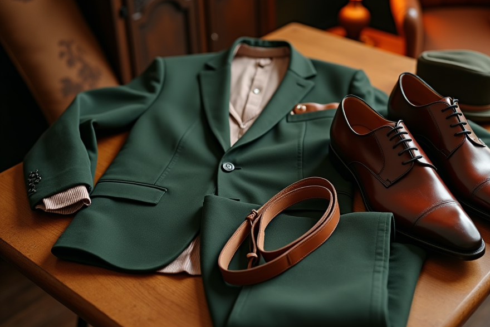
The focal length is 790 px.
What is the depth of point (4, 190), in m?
1.439
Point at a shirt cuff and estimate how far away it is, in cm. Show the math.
Location: (66, 201)
Edges: (36, 208), (88, 195)
Size in pixels = sqrt((88 - 36)^2 + (208 - 195)^2) = 54 px
True size ≈ 9.2 cm
Distance = focal length * true size / size in pixels = 790 * 9.2 / 54 = 134.6 cm
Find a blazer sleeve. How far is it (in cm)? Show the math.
Location: (80, 130)
Edges: (27, 190), (163, 62)
Size in pixels = sqrt((163 - 27)^2 + (190 - 62)^2) = 187 px
True size ≈ 35.2 cm
Distance = focal length * true size / size in pixels = 790 * 35.2 / 187 = 148.7 cm
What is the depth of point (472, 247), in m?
1.237
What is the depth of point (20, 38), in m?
2.009
